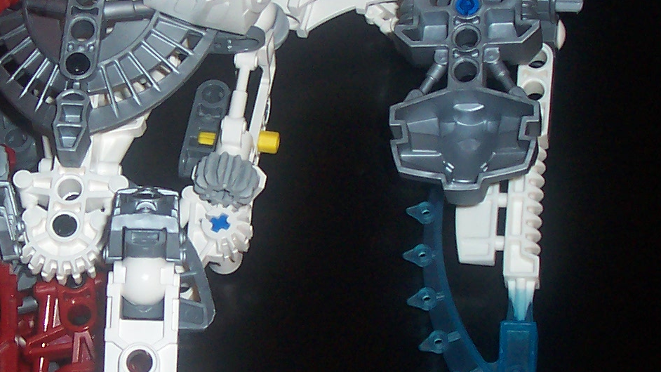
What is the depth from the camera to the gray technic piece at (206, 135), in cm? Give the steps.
Edge pixels: (216, 79), (189, 179)
Actual span across the view ≈ 2.3 cm
Span in pixels = √((216 - 189)² + (179 - 79)²) = 104 px
Focal length ≈ 1900 px
Depth = focal length × actual span / span in pixels = 1900 × 2.3 / 104 = 42.0 cm
